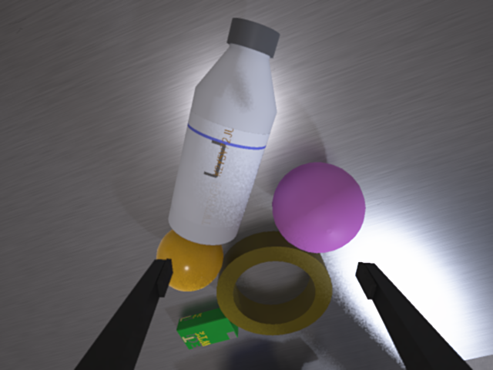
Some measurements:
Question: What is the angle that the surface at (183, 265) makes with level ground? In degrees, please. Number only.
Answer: 23

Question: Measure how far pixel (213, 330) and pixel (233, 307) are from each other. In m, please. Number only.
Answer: 0.05

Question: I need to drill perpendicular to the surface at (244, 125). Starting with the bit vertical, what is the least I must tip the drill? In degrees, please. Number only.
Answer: 18

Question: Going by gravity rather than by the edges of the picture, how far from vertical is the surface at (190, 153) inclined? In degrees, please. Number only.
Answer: 45

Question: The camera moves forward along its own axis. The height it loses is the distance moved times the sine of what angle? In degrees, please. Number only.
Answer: 67

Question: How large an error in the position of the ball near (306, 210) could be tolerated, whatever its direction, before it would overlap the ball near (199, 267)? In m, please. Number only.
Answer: 0.05

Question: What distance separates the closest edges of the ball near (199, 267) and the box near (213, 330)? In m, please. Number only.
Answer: 0.06

